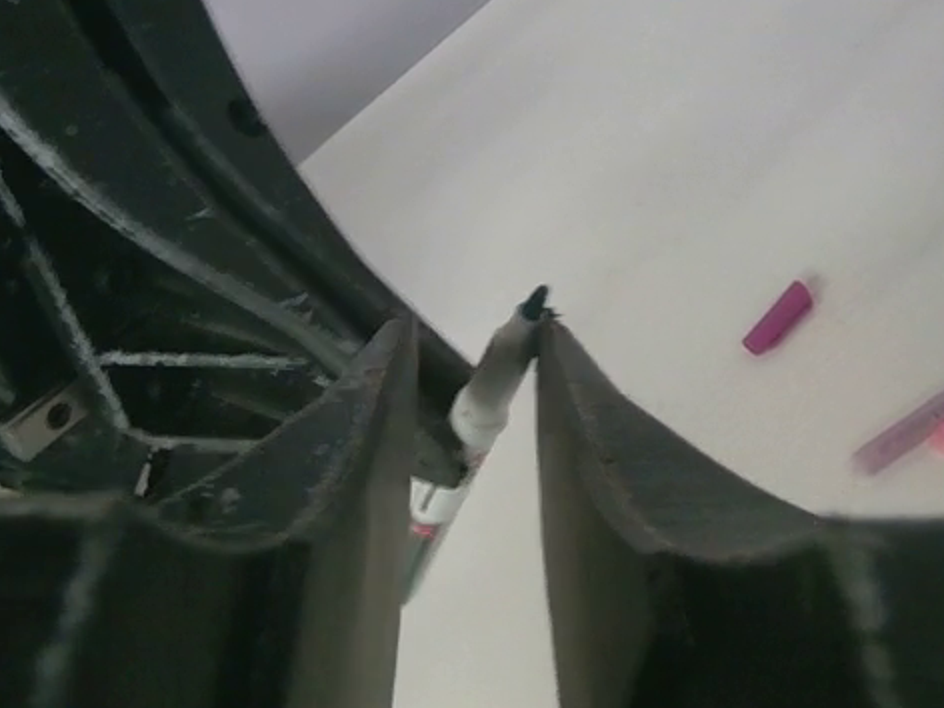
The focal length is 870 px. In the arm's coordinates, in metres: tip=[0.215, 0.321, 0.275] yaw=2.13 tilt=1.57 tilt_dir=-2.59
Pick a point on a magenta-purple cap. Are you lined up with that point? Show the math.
Magenta-purple cap: at (793, 307)
Spot straight below the gripper: (815, 667)
Error right in the image ≈ 0.028 m (measured in the arm's xy plane; from this camera angle, the point appears left of the landing spot)
Error up in the image ≈ 0.160 m
Image right, in the arm's axes = (cos(yaw), sin(yaw)) = (cos(2.13), sin(2.13)) = (-0.531, 0.848)
Image up, in the arm's axes = (-sin(yaw), cos(yaw)) = (-0.848, -0.531)
Move = error right · image right + error up · image up = 0.028 · (-0.531, 0.848) + 0.160 · (-0.848, -0.531) = (-0.151, -0.061) m
New position = tip + move = (0.215, 0.321) + (-0.151, -0.061) = (0.064, 0.260) m
Distance to move = √((-0.151)² + (-0.061)²) = 0.163 m
Lined up (within 0.02 m)? 0.163 ≥ 0.02, so no
